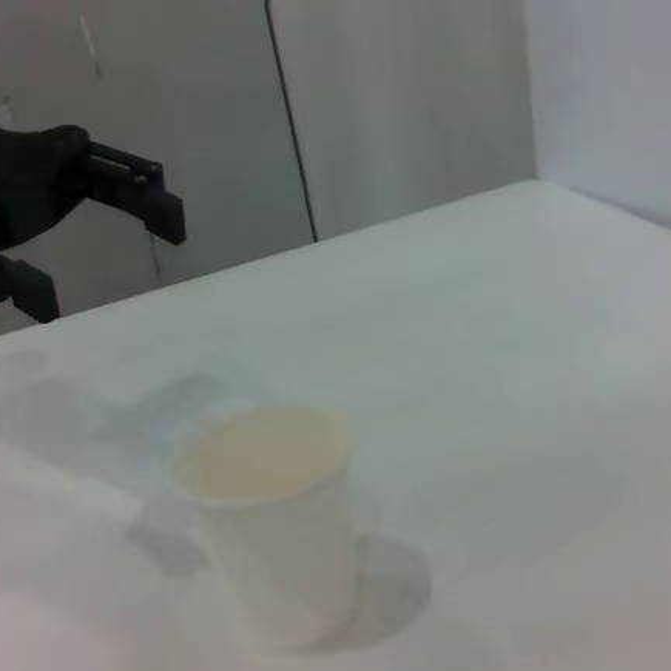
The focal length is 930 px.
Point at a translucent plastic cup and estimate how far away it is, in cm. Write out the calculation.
Pixel: (261, 477)
Edges: (258, 411), (273, 646)
Apparent span = √((273 − 258)² + (646 − 411)²) = 235 px
Actual span ≈ 9.8 cm
Distance = focal length × actual span ÷ apparent span = 930 × 9.8 ÷ 235 = 38.8 cm
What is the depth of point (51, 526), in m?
0.492
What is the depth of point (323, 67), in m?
1.673
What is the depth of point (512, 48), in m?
1.240
